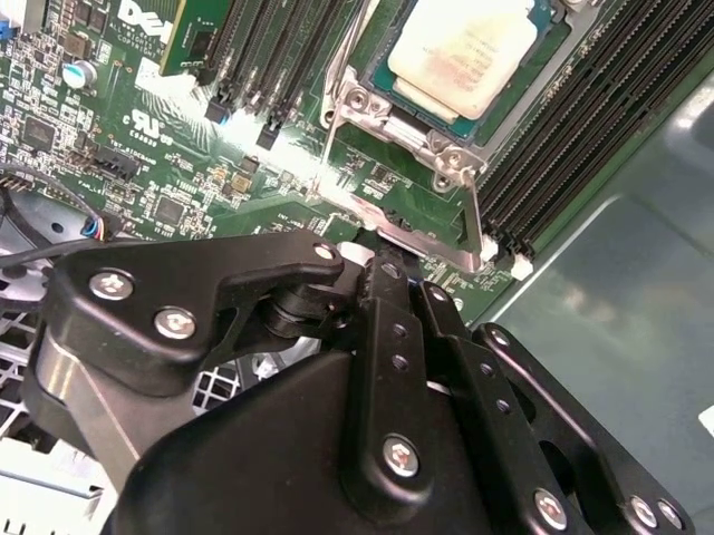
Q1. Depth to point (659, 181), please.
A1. From the viewpoint of this photo, point (659, 181) is 17 centimeters away.

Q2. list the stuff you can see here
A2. black gripper, green motherboard, cpu in its socket, metal levers, memory slots, cables, metal case panel

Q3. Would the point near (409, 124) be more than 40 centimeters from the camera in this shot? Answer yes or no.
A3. no

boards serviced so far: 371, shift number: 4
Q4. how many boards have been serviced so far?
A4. 371 boards

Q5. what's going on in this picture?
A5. a black robotic hand or gripper is reaching over a green computer motherboard, near the lever of an open-looking cpu socket.

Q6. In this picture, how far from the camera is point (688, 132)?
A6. From where the picture was taken, point (688, 132) is about 17 centimeters away.

